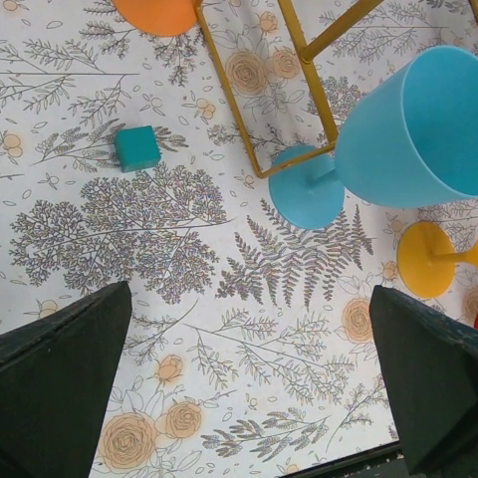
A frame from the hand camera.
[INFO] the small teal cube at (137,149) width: 0.028 metres
